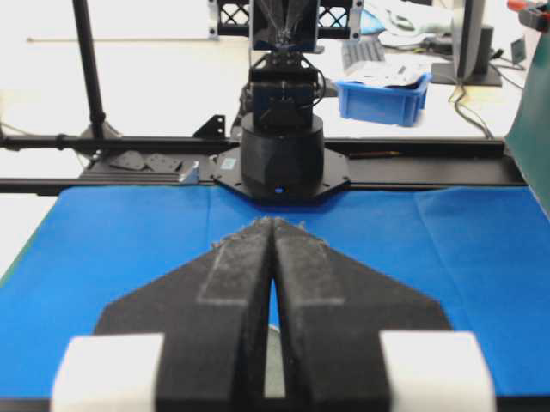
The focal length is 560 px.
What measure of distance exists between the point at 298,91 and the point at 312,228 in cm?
17.3

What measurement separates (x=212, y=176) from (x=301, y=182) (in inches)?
5.28

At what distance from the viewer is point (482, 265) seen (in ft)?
2.180

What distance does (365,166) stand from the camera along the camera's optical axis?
0.871 metres

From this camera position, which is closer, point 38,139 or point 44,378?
point 44,378

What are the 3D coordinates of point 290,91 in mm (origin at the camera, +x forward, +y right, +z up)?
(685, 24, 151)

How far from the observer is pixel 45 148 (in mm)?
929

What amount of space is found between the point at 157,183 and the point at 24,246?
8.33 inches

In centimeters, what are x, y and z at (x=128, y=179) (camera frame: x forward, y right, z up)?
(81.2, -20.8, 5.0)

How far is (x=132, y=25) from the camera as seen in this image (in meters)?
2.069

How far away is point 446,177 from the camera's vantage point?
0.856 metres

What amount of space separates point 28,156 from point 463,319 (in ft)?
2.324

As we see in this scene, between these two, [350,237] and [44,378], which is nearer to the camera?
[44,378]

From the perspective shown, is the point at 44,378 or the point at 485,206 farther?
the point at 485,206

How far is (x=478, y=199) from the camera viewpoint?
79.6cm

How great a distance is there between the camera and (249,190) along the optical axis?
75.1cm

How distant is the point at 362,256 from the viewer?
0.668 m

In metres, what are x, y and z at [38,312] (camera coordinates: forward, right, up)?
(0.559, -0.234, -0.099)

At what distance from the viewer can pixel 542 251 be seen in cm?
69.2

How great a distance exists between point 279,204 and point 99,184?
0.868ft

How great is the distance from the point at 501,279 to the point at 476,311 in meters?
0.074
